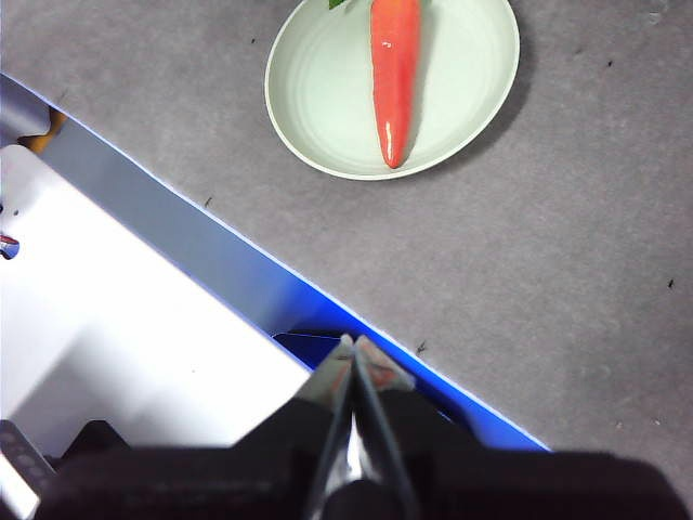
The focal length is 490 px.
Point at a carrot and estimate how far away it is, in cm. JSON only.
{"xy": [395, 18], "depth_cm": 36.5}
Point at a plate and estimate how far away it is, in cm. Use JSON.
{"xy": [318, 75], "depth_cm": 41.9}
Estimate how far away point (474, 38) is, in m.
0.382
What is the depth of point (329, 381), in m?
0.104
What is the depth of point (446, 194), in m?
0.362
